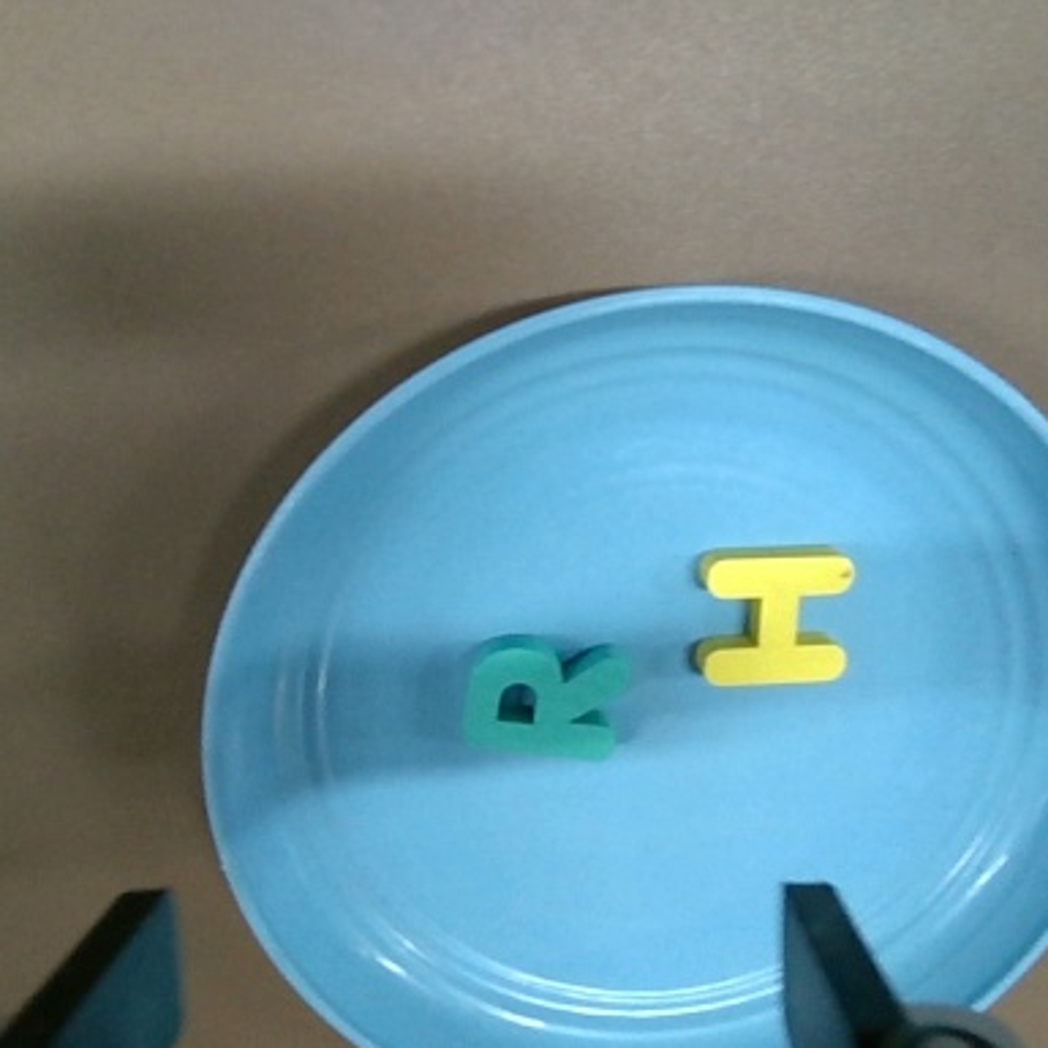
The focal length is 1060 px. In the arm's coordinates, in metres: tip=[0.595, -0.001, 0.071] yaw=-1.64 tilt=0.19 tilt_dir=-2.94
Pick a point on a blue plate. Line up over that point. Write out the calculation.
Blue plate: at (540, 935)
Where the gripper would land: (480, 705)
Gap right in the image ≈ 0.013 m
Gap up in the image ≈ -0.065 m
Image right, in the arm's axes = (cos(yaw), sin(yaw)) = (cos(-1.64), sin(-1.64)) = (-0.069, -0.998)
Image up, in the arm's axes = (-sin(yaw), cos(yaw)) = (0.998, -0.069)
Move = gap right × image right + gap up × image up = 0.013 × (-0.069, -0.998) + (-0.065) × (0.998, -0.069) = (-0.066, -0.008) m
Goal = tip + move = (0.595, -0.001) + (-0.066, -0.008) = (0.529, -0.009) m
Distance to move = √((-0.066)² + (-0.008)²) = 0.066 m
Lined up to begin with (within 0.02 m)? 0.066 ≥ 0.02, so no
